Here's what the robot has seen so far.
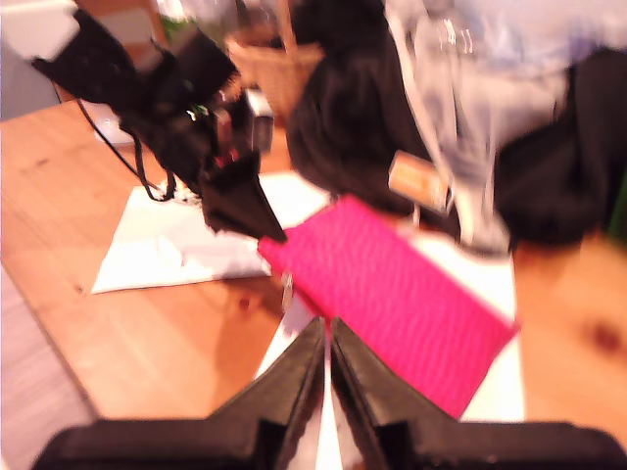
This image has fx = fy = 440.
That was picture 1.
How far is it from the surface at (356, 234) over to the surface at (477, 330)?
~0.139 m
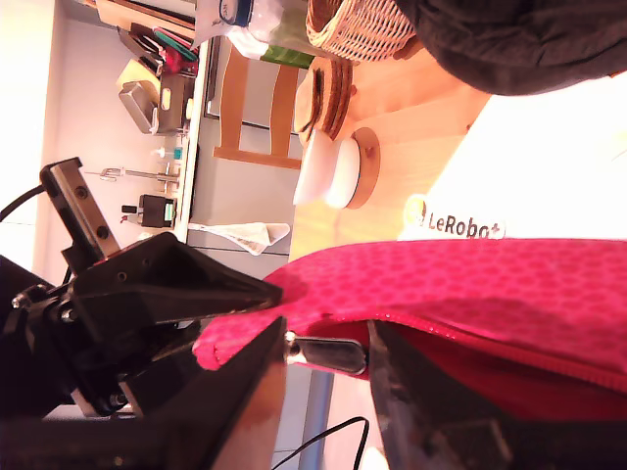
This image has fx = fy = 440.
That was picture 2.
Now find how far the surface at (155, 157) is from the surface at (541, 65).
~2.149 m
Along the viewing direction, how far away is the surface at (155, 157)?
~2.247 m
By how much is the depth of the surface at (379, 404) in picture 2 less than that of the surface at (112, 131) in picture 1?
0.647 m
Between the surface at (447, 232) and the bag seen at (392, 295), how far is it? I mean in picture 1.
~0.168 m
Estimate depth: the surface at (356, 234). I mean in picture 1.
~0.425 m
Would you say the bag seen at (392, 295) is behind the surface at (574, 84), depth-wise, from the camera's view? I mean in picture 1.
No
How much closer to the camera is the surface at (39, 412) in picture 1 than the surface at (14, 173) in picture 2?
0.859 m
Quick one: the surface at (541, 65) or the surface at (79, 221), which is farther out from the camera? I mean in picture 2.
The surface at (541, 65)
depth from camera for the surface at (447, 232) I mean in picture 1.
~0.508 m
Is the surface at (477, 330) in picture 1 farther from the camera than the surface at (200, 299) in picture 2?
Yes
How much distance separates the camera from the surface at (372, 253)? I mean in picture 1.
~0.409 m
